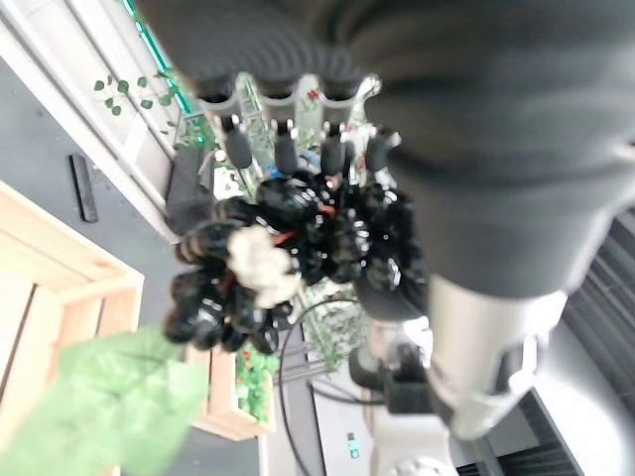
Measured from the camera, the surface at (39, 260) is 42.5 centimetres away.
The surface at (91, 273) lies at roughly 47.1 centimetres from the camera.
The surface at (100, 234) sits 67.2 centimetres from the camera.
